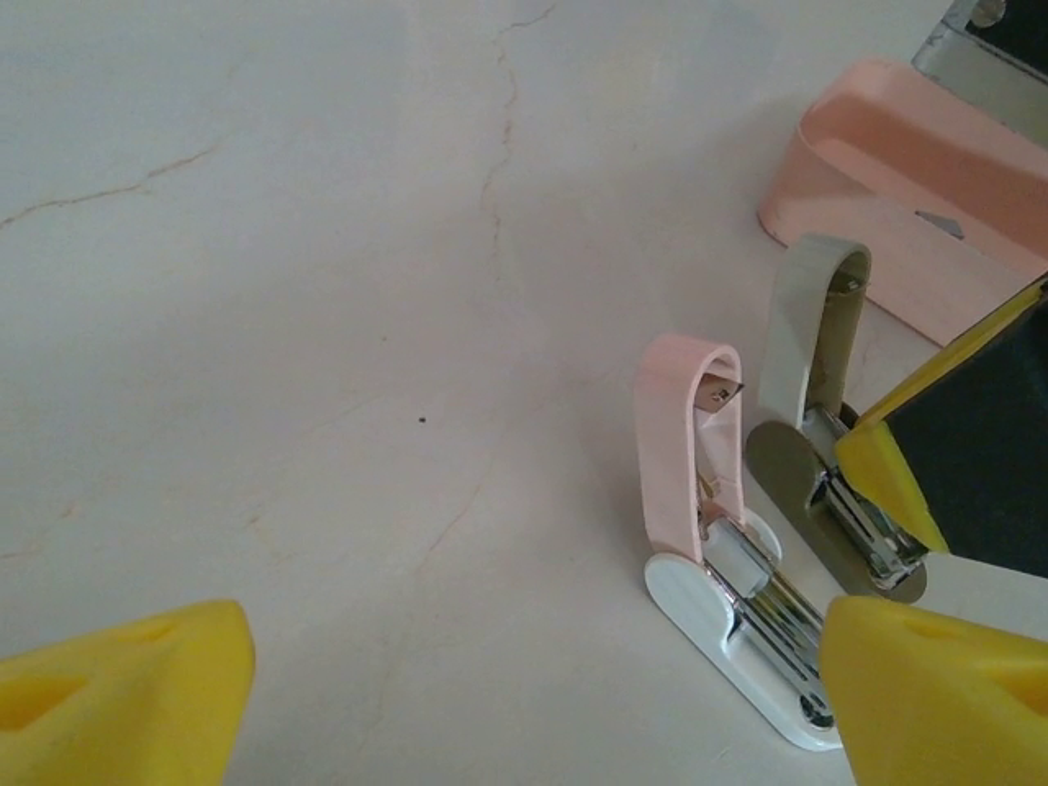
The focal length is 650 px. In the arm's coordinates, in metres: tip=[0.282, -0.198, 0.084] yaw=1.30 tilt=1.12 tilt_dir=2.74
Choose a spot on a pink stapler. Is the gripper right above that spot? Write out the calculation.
Pink stapler: at (688, 442)
Going straight down, the gripper lands at: (462, 724)
Error right in the image ~ 0.038 m
Error up in the image ~ 0.046 m
Image right, in the arm's axes = (cos(yaw), sin(yaw)) = (cos(1.30), sin(1.30)) = (0.267, 0.964)
Image up, in the arm's axes = (-sin(yaw), cos(yaw)) = (-0.964, 0.267)
Move = error right * image right + error up * image up = 0.038 * (0.267, 0.964) + 0.046 * (-0.964, 0.267) = (-0.034, 0.049) m
Target = tip + move = (0.282, -0.198) + (-0.034, 0.049) = (0.248, -0.149) m
Length of the move = sqrt((-0.034)**2 + 0.049**2) = 0.060 m
Lined up (within 0.02 m)? 0.060 >= 0.02, so no
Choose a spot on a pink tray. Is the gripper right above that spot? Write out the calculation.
Pink tray: at (917, 180)
Going straight down, the gripper lands at: (462, 724)
Error right in the image ~ 0.229 m
Error up in the image ~ 0.266 m
Image right, in the arm's axes = (cos(yaw), sin(yaw)) = (cos(1.30), sin(1.30)) = (0.267, 0.964)
Image up, in the arm's axes = (-sin(yaw), cos(yaw)) = (-0.964, 0.267)
Move = error right * image right + error up * image up = 0.229 * (0.267, 0.964) + 0.266 * (-0.964, 0.267) = (-0.195, 0.292) m
Target = tip + move = (0.282, -0.198) + (-0.195, 0.292) = (0.087, 0.094) m
Length of the move = sqrt((-0.195)**2 + 0.292**2) = 0.351 m
Lined up (within 0.02 m)? 0.351 >= 0.02, so no
